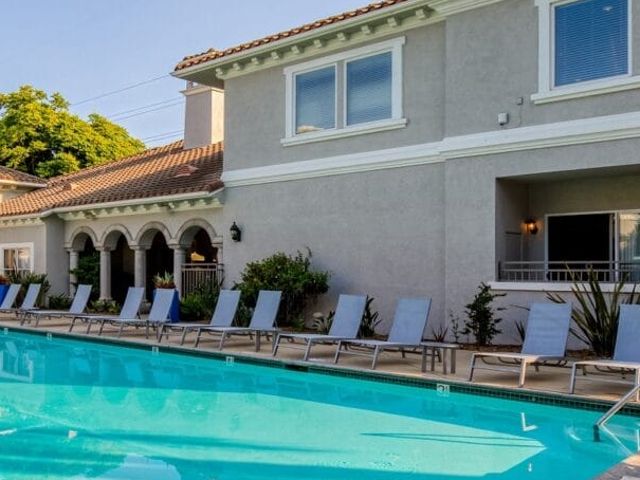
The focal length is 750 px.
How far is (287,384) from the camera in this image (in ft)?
36.4

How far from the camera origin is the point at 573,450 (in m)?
7.63

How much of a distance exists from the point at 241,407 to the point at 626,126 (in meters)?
7.62

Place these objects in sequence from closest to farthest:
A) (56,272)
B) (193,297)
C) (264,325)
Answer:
(264,325) → (193,297) → (56,272)

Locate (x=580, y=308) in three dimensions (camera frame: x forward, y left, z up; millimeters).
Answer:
(13014, -4005, -1143)

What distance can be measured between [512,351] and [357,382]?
3107mm

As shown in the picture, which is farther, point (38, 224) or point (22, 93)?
point (22, 93)

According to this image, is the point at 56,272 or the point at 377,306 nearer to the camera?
the point at 377,306

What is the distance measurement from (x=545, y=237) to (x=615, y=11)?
3973mm

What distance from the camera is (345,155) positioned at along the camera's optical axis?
629 inches

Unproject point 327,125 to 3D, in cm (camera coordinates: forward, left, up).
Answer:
(1640, -5, 238)

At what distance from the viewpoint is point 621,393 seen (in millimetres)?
9846

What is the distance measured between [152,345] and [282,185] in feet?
16.3

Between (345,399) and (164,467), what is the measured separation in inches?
153

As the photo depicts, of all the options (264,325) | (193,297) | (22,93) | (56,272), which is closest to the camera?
(264,325)

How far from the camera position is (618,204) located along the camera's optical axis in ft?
47.9

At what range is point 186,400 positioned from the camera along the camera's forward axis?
971 cm

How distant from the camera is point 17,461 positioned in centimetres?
645

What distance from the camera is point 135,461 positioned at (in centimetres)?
669

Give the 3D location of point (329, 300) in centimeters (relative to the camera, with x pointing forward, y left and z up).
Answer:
(1589, -12, -129)

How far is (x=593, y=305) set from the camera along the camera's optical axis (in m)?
12.7

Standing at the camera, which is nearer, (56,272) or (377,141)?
(377,141)

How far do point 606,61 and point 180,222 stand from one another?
10254 millimetres
